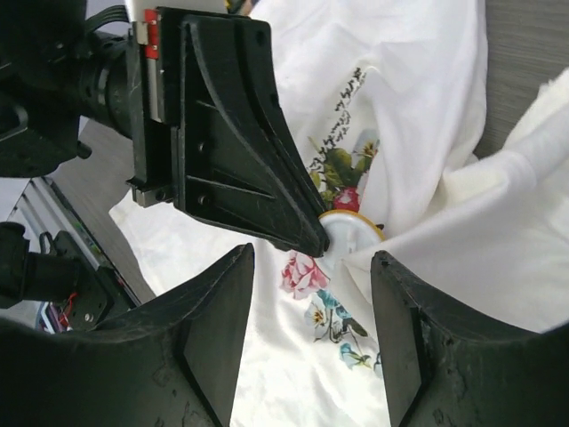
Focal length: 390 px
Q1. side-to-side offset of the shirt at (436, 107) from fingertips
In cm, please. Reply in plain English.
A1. It's 9.2 centimeters to the right.

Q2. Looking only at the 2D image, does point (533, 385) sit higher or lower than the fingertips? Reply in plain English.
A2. Point (533, 385) is lower in the 2D image.

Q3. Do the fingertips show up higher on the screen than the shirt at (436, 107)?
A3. No.

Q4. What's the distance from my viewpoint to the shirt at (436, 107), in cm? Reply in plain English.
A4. Maybe 28.7 centimeters.

